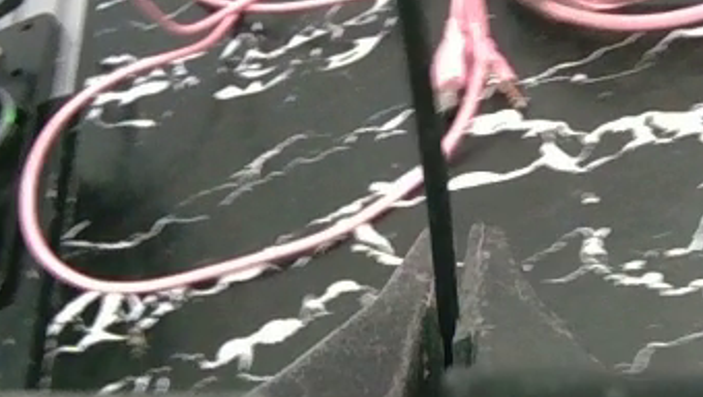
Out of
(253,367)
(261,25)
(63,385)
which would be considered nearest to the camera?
(253,367)

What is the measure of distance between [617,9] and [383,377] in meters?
0.300

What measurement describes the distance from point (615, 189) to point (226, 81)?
0.659 ft

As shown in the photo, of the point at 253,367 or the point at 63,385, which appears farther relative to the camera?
the point at 63,385

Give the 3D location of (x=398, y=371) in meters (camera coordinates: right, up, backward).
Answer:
(0.005, -0.016, -0.085)

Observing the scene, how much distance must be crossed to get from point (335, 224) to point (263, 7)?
14.1 centimetres

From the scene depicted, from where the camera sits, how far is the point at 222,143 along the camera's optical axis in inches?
15.73

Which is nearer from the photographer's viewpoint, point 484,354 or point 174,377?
point 484,354

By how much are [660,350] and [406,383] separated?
20.0 cm

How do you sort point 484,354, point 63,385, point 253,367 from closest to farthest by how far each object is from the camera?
point 484,354 → point 253,367 → point 63,385

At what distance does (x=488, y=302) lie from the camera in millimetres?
104

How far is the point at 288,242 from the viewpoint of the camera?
34.8cm

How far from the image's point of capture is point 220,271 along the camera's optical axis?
0.347 meters

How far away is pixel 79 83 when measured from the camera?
1.556 feet

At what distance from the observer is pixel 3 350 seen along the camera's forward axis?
37.3 cm

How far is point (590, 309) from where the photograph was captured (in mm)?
277

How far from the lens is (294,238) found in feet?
1.139

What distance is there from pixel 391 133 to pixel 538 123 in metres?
0.061

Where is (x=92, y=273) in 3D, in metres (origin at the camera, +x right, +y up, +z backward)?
(-0.100, -0.029, -0.380)

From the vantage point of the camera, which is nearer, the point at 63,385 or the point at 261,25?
the point at 63,385

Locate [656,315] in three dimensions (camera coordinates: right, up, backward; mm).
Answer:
(93, -36, -266)

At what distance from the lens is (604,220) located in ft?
0.968

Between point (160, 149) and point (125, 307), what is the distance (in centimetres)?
8.2
